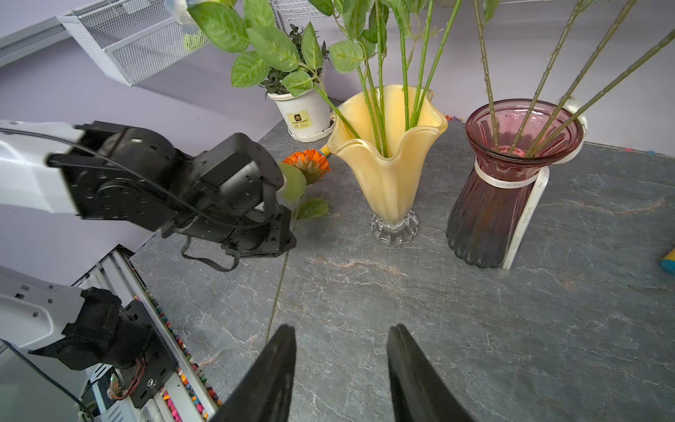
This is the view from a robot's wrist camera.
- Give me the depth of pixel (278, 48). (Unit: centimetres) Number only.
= 29.2
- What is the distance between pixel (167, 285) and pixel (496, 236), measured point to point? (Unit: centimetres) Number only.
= 61.5
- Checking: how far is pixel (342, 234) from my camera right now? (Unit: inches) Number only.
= 18.7
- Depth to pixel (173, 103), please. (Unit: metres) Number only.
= 0.613
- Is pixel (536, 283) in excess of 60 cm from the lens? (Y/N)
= N
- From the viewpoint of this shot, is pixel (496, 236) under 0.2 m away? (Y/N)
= N
